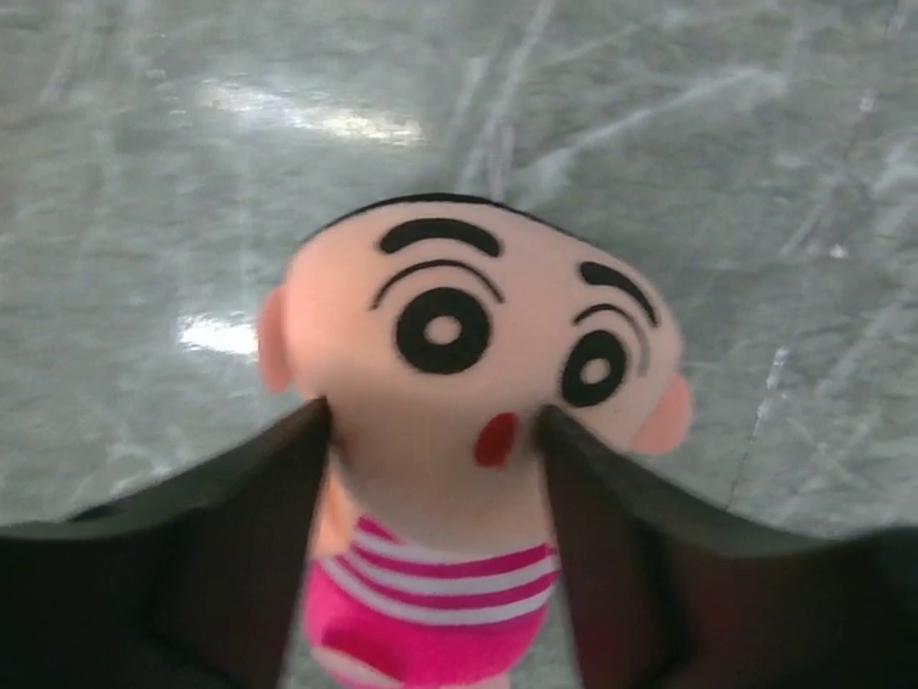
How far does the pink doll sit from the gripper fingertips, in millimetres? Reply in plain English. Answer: Straight-line range from the fingertips to the pink doll: 35 millimeters.
